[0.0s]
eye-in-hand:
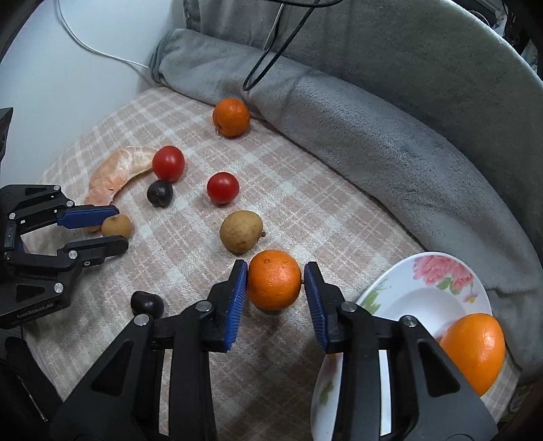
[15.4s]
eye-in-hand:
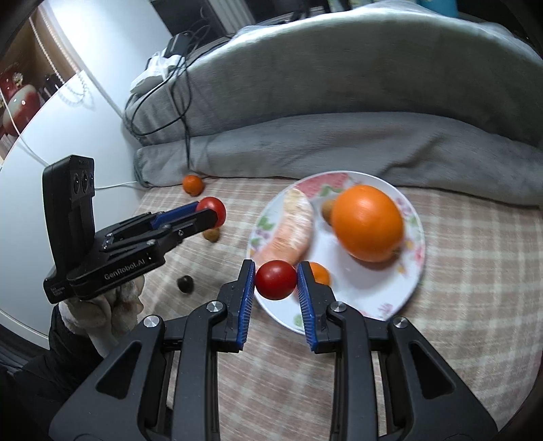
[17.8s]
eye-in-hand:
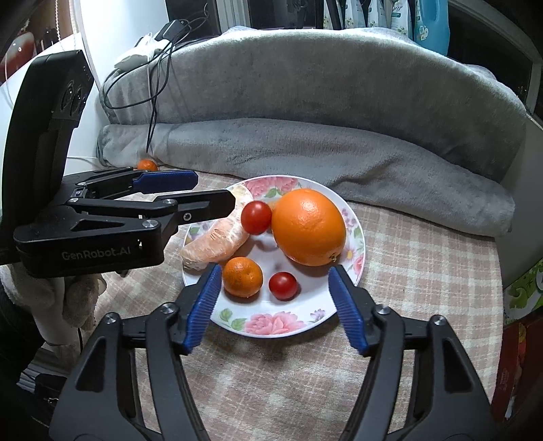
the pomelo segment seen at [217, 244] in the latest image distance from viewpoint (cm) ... 19.3
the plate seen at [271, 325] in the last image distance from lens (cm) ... 14.8
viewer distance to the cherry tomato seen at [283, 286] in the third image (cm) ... 17.2
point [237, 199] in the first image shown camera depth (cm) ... 17.0
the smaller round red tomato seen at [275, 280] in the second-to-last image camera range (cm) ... 11.4
